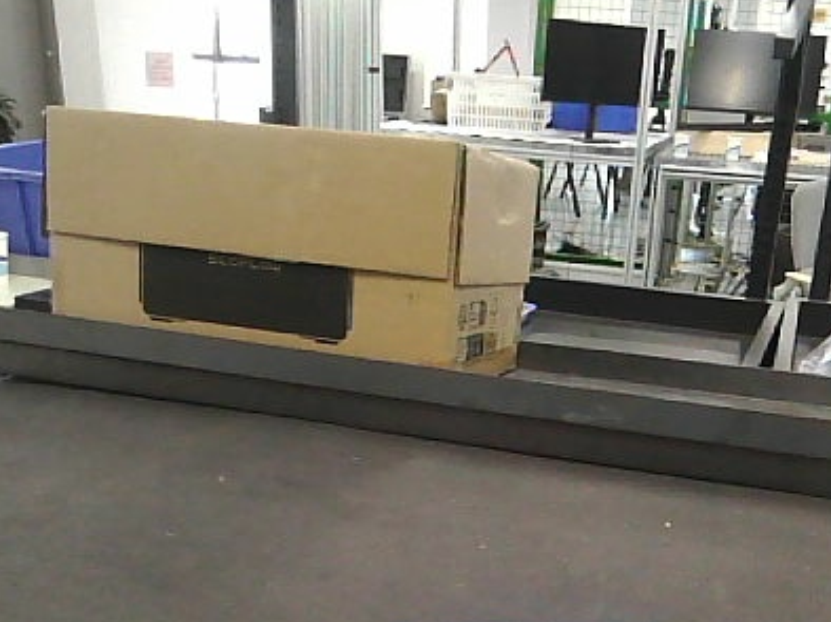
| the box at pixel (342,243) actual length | 0.500 meters |
